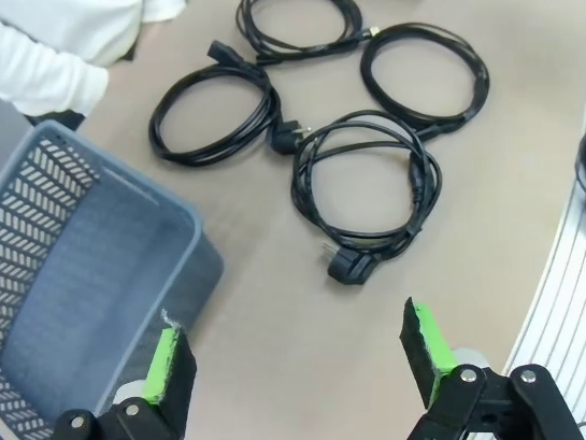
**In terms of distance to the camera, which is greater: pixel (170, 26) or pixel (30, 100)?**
pixel (170, 26)

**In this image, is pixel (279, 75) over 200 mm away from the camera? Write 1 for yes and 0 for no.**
1

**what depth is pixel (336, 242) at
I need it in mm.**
399 mm

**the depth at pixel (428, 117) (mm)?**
430 mm

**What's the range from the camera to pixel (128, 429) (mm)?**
84 mm

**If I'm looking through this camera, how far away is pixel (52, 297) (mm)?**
396 mm

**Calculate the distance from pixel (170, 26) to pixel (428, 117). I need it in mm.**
391 mm

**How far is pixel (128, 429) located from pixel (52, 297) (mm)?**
397 mm

